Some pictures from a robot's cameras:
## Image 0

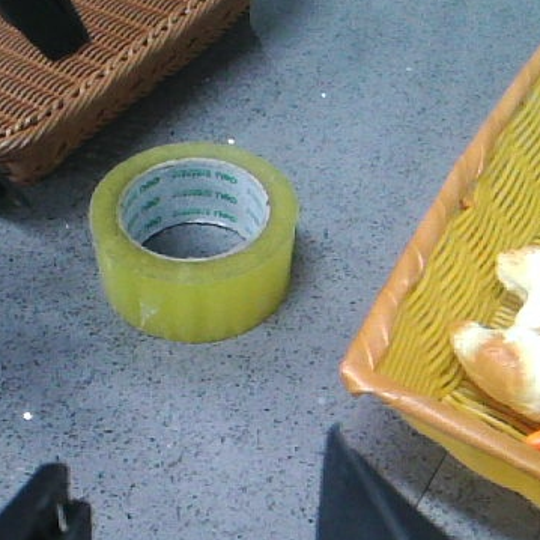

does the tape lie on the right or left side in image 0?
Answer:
Left.
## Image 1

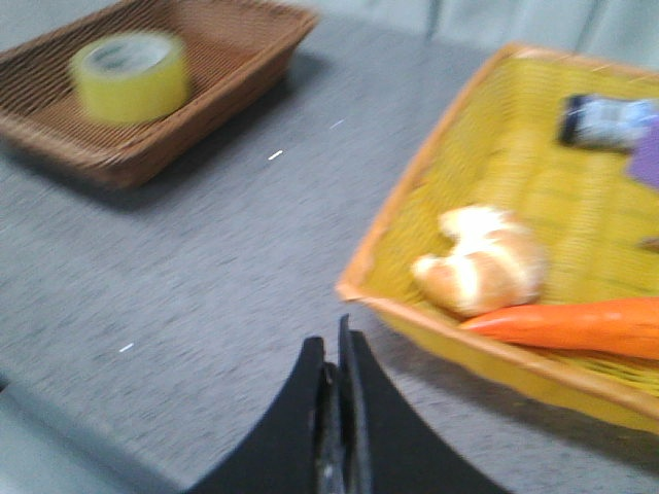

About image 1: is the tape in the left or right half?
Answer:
Left.
